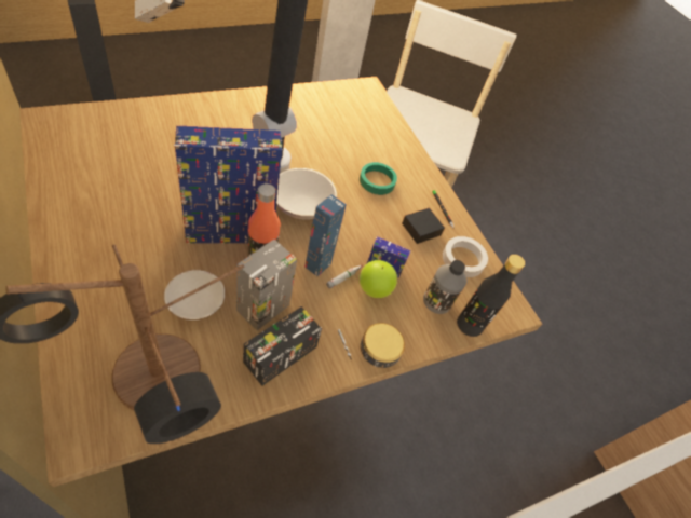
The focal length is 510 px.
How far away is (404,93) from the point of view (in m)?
2.33

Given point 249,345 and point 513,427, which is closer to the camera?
point 249,345

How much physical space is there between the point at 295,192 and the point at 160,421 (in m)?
0.67

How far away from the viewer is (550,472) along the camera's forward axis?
1860 mm

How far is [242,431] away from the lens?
69.26 inches

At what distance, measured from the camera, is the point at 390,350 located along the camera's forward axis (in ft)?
3.25

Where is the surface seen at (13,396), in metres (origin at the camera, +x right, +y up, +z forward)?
(-0.464, -0.192, 0.715)

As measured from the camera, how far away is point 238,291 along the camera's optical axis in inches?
37.87

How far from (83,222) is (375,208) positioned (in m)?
0.65

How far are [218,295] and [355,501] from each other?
1029 millimetres

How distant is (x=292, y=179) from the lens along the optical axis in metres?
1.23

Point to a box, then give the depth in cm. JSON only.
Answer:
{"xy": [151, 9], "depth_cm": 128.9}

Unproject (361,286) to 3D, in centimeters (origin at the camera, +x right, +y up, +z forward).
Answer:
(3.3, -5.8, 107.9)

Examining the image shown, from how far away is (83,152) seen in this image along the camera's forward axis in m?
1.20

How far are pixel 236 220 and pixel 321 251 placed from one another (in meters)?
0.19

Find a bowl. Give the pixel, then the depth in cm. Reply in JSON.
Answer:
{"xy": [198, 301], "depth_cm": 101.5}

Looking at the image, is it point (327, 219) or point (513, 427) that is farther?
point (513, 427)

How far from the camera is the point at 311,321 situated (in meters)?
0.95

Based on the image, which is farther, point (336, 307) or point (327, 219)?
point (336, 307)
